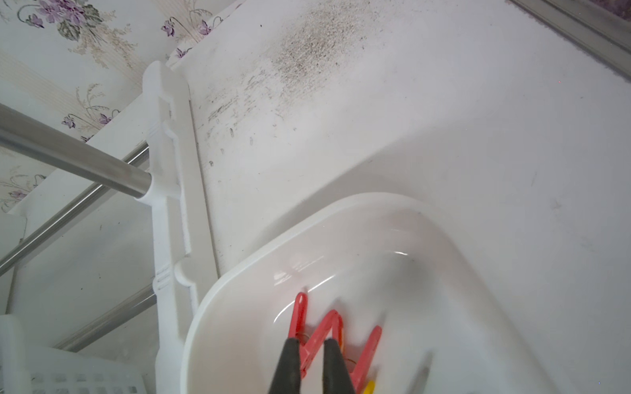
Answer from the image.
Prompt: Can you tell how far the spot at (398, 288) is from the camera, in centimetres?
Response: 17.0 cm.

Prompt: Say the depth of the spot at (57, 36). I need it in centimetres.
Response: 36.7 cm.

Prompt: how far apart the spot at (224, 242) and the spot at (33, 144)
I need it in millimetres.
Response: 143 mm.

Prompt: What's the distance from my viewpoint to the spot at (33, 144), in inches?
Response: 6.5 in.

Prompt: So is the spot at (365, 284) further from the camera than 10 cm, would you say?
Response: Yes.

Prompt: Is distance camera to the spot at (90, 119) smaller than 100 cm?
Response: Yes.

